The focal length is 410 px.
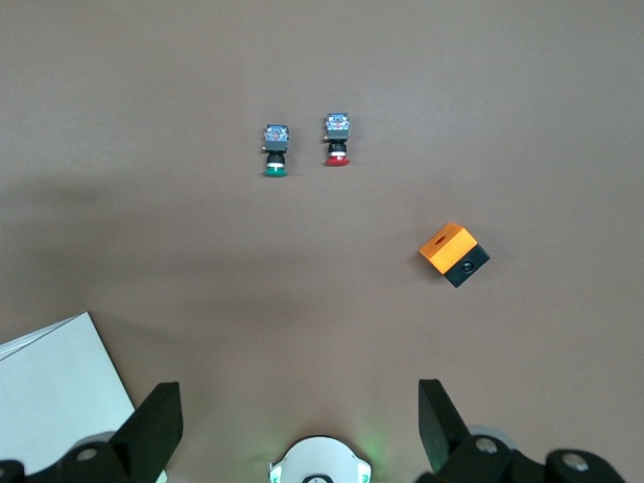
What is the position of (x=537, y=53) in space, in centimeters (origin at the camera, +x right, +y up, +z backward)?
(34.2, 29.9, -63.1)

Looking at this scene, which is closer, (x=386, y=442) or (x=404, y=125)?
(x=404, y=125)

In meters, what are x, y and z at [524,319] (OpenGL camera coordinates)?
(0.360, -0.139, -0.709)

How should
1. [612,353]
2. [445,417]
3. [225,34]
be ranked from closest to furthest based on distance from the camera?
[445,417] < [225,34] < [612,353]

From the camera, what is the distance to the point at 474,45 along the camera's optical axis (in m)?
0.630

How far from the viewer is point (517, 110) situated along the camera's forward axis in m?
0.647

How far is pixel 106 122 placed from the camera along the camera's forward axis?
0.656 meters

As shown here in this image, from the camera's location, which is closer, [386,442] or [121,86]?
[121,86]

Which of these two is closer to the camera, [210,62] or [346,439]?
[210,62]

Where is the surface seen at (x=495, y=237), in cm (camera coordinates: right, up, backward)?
(29.6, 0.7, -68.4)

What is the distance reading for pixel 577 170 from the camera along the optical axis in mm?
662

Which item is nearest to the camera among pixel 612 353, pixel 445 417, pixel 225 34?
pixel 445 417

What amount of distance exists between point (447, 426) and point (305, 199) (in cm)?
57.7

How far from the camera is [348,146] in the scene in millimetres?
660

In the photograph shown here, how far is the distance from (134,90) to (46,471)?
659mm

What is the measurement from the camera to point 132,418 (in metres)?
0.124

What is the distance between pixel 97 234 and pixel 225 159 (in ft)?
0.842

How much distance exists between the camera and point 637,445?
749 millimetres

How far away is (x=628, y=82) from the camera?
63.6cm

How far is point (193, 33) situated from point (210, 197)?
258 millimetres

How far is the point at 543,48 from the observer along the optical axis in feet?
2.064

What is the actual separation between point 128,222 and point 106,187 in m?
0.068

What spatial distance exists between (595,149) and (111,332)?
0.886 metres
